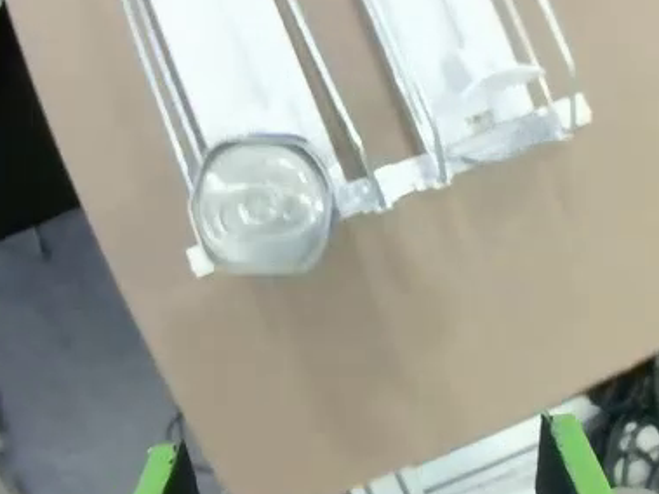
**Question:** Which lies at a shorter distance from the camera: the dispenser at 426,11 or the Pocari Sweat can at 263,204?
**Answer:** The Pocari Sweat can.

